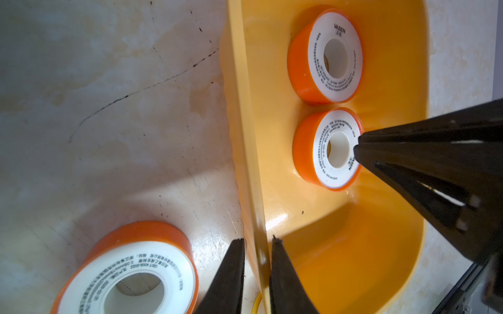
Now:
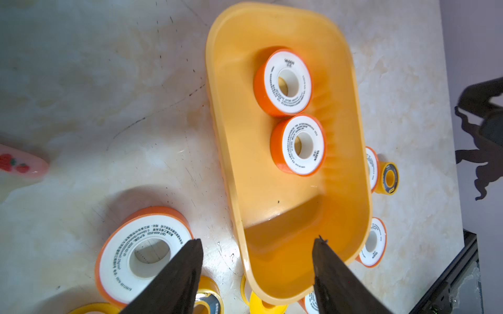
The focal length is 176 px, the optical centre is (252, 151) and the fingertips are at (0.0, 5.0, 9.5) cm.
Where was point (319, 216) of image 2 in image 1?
[347, 231]
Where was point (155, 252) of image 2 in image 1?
[144, 280]
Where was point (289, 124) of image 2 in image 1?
[324, 120]
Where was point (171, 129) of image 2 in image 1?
[167, 114]
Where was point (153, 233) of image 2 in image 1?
[139, 265]
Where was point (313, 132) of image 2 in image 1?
[350, 133]
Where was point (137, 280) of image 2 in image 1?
out of view
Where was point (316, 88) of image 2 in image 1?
[364, 70]
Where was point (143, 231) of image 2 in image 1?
[125, 265]
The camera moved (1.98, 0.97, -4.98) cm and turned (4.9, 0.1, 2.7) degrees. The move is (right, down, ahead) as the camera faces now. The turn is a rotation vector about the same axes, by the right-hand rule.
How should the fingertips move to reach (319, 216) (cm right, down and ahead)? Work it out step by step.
Match in image 1: (347, 231)
Lens distortion: small
With the camera's turn undone = (347, 231) rotated by (-4.9, -0.1, -2.7) degrees = (355, 245)
Shift in x = 355 - 319 = 36 px
Pixels from centre = 355 - 252 = 103 px
Depth = (focal length · move right - pixels from centre · move ahead) / shift = (176 · 1.98 - 103 · (-4.98)) / 36 = (348.48 - (-512.94)) / 36 = 861.42 / 36 = 23.9 cm
Right of the camera ≈ 9.1 cm
Down from the camera ≈ 8.3 cm
From the fingertips = (right, down, depth) - fingertips = (9.1, 8.3, 23.9) - (0.0, 5.0, 9.5) = (9.1, 3.3, 14.4) cm
Between the fingers? no
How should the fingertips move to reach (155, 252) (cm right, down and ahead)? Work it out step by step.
Match in image 1: (144, 280)
Lens distortion: small
With the camera's turn undone = (144, 280) rotated by (-4.9, -0.1, -2.7) degrees = (143, 310)
Shift in y = 310 - 252 = 58 px
Pixels from centre = 310 - 151 = 159 px
Depth = (focal length · move down - pixels from centre · move ahead) / shift = (176 · 0.97 - 159 · (-4.98)) / 58 = (170.72 - (-791.82)) / 58 = 962.54 / 58 = 16.6 cm
Right of the camera ≈ -9.2 cm
Down from the camera ≈ 8.9 cm
From the fingertips = (right, down, depth) - fingertips = (-9.2, 8.9, 16.6) - (0.0, 5.0, 9.5) = (-9.2, 3.9, 7.1) cm
Between the fingers? no
